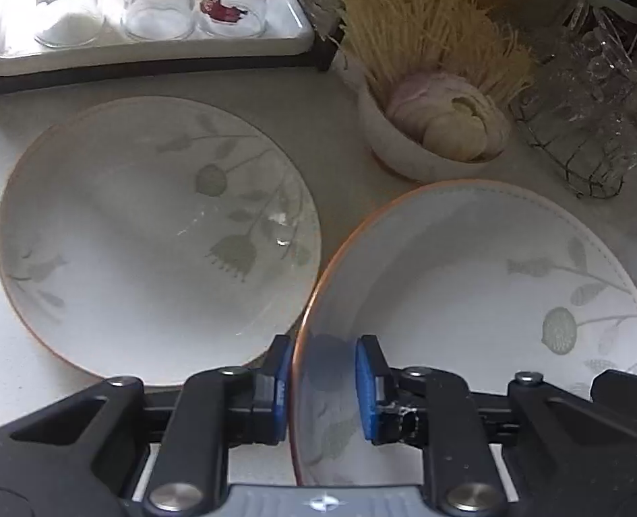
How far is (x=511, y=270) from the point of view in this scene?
20.7cm

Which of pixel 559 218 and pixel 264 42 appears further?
pixel 264 42

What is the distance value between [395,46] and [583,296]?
20.6cm

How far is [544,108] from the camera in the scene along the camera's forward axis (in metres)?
0.427

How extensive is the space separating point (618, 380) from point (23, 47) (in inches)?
16.86

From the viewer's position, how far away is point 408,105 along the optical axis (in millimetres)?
301

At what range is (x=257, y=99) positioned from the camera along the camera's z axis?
0.374 m

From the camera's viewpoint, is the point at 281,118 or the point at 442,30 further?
the point at 281,118

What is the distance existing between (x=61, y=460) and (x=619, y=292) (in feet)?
0.730

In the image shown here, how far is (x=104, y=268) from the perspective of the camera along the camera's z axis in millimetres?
271

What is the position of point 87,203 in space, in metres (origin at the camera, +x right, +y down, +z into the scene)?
(-0.139, -0.032, 0.282)

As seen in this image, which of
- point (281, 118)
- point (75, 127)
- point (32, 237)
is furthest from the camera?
point (281, 118)

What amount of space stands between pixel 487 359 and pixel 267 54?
0.299 metres

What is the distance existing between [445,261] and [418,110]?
14.3 centimetres

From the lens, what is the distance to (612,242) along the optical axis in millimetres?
448

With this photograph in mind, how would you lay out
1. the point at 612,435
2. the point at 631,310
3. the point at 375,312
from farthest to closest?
the point at 631,310, the point at 375,312, the point at 612,435

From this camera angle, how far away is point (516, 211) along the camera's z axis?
0.200 m

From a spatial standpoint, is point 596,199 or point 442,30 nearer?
point 442,30

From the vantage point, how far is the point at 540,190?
440mm

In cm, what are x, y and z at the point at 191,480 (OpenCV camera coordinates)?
(-1.8, 3.2, 6.5)

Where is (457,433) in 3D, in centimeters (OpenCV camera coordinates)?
(2.3, 2.9, 7.9)

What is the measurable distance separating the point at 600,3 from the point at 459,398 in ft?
1.921

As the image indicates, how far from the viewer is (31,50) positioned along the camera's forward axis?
0.310m
